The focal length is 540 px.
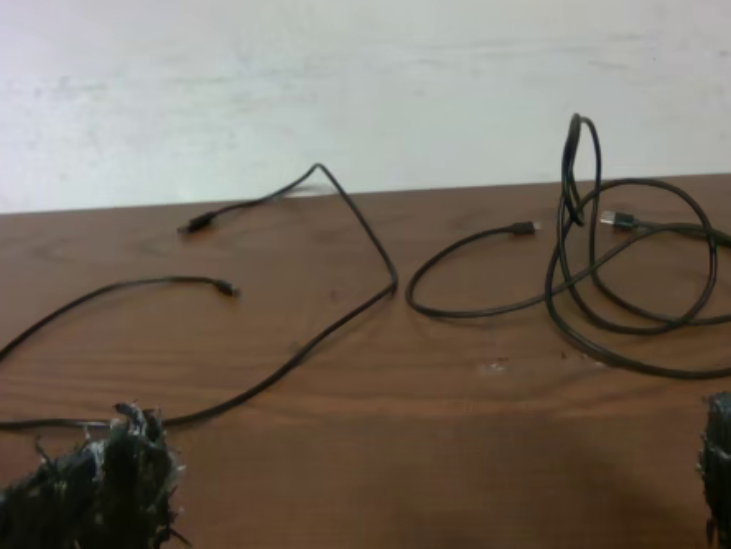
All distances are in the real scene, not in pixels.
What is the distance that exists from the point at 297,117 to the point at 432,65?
0.156 metres

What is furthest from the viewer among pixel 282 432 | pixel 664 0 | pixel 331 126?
pixel 331 126

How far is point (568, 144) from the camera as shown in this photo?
1.768 ft

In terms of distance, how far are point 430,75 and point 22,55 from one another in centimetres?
42.8

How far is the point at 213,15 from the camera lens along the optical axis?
1.783ft

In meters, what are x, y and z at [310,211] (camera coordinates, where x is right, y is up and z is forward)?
(-0.058, 0.068, 0.590)

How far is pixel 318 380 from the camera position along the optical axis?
0.363 metres

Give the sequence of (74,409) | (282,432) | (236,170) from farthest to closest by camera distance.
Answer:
1. (236,170)
2. (74,409)
3. (282,432)

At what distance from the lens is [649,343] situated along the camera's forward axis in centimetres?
33.9

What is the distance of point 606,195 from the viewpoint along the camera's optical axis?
52.9 centimetres

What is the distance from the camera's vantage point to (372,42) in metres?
0.534

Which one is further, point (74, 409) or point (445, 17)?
point (445, 17)

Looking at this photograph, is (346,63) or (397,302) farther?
(346,63)

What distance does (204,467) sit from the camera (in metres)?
0.317

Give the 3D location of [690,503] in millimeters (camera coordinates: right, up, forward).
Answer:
(158, -112, 244)

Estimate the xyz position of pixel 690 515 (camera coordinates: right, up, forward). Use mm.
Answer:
(155, -115, 239)

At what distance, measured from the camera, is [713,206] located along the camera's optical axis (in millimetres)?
478

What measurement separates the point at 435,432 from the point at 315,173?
38.3 cm

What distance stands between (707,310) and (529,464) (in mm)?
190

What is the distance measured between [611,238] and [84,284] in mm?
484

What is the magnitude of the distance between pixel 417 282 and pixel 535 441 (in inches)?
7.13

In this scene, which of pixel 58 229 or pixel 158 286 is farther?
pixel 58 229

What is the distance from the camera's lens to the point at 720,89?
50.0 centimetres
